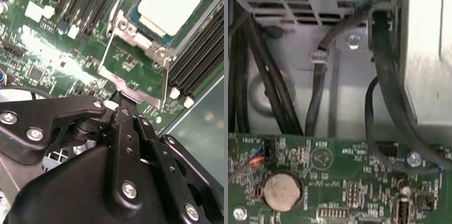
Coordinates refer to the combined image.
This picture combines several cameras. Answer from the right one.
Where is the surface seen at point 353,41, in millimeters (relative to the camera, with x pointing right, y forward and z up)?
(8, 218, 40)

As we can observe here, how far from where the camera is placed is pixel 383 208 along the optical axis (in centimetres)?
20.2

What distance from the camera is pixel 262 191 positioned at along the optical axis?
0.201 m

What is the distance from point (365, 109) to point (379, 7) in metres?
0.065

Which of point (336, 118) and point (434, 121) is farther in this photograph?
point (336, 118)

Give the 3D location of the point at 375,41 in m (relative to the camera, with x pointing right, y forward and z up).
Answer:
(0.013, 0.141, 0.026)

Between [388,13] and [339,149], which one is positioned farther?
[339,149]

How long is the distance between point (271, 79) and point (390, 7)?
96 mm

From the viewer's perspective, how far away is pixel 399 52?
0.436 feet

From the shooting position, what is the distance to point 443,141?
0.691 feet

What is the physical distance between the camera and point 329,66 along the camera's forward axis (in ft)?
0.727

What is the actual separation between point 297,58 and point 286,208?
88 mm

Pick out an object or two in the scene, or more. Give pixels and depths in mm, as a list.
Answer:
- round coin battery [281, 193]: 200 mm

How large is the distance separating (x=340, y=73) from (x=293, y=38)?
0.035 m

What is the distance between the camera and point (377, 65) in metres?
0.138

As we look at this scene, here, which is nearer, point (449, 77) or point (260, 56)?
point (449, 77)

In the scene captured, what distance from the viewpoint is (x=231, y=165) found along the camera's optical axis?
0.683 ft

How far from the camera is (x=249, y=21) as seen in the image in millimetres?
208
